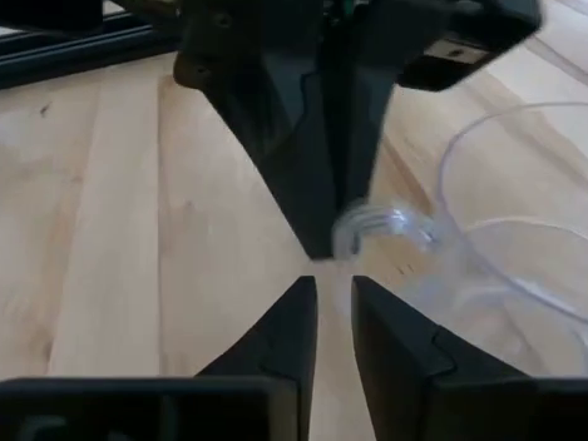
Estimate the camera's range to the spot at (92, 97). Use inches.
12.5 in.
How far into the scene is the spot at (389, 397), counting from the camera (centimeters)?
7.6 cm.
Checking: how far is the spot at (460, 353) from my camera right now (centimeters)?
6.5 cm.
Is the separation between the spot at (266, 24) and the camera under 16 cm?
Yep.
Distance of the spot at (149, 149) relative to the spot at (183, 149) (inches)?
0.9 in.
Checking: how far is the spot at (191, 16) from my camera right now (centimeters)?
10.2 cm.
